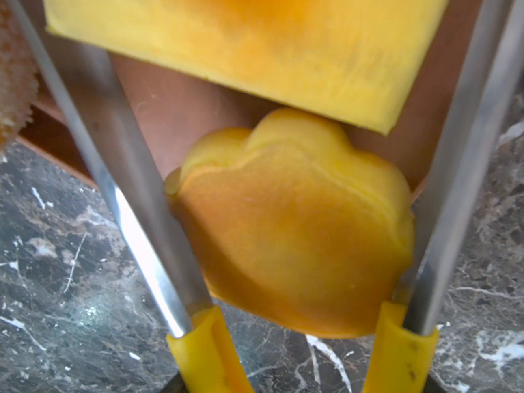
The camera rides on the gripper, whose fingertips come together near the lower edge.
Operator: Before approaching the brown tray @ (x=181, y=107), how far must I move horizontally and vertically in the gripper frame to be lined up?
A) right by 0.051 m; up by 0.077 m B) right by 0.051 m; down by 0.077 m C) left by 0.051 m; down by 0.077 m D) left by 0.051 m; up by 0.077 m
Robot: D)
